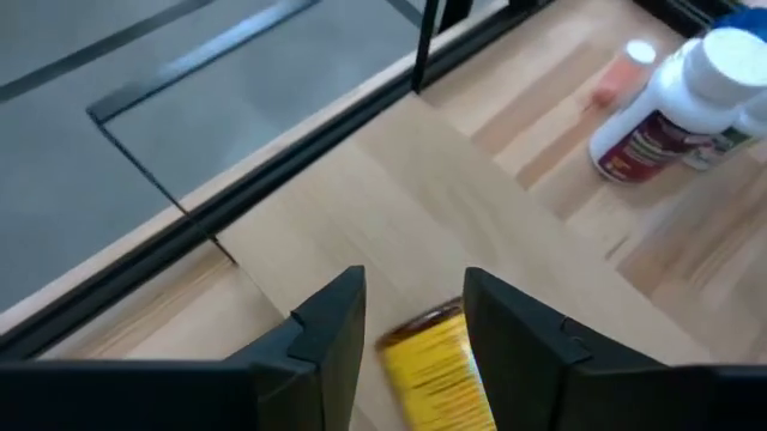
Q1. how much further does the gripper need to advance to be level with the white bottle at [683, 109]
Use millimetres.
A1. Along the tool axis, the white bottle at [683, 109] sits beyond the tool tip by 184 mm.

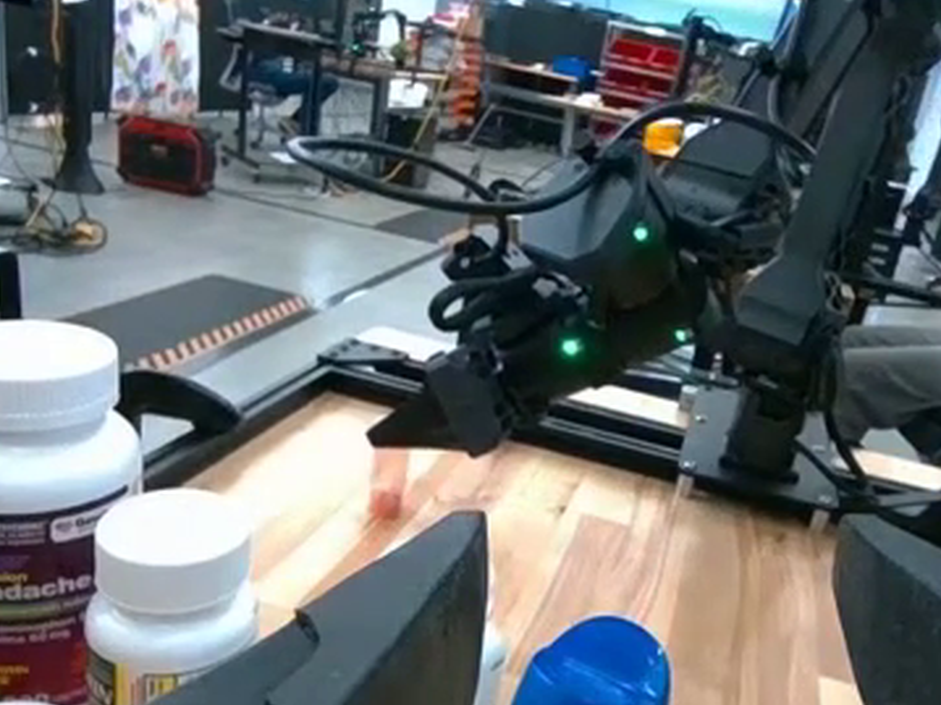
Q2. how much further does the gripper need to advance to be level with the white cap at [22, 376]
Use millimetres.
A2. Along the tool axis, the white cap at [22, 376] sits beyond the tool tip by 140 mm.

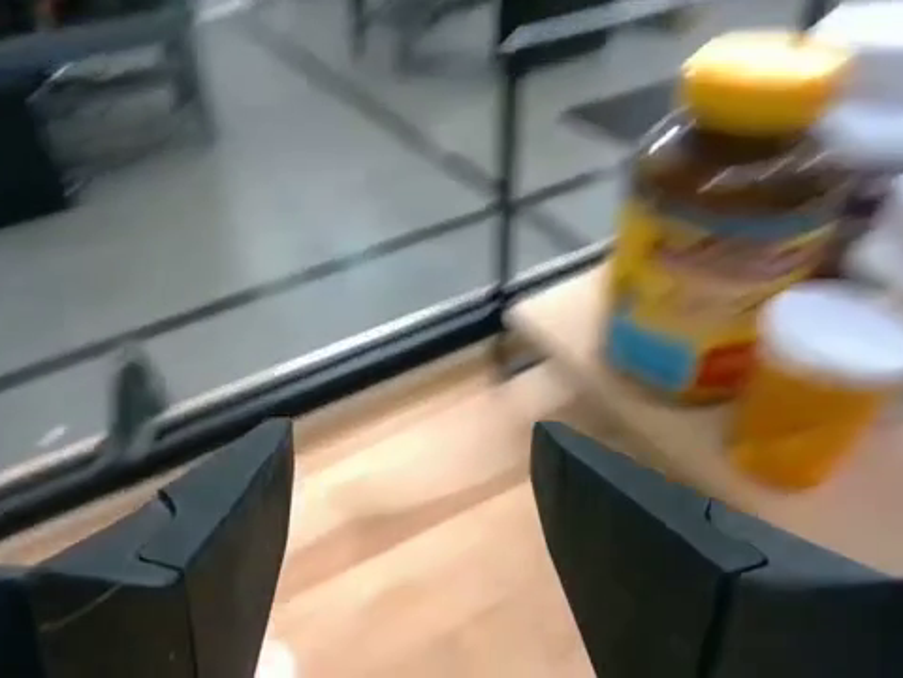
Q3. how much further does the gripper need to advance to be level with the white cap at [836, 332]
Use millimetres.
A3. Along the tool axis, the white cap at [836, 332] sits beyond the tool tip by 92 mm.

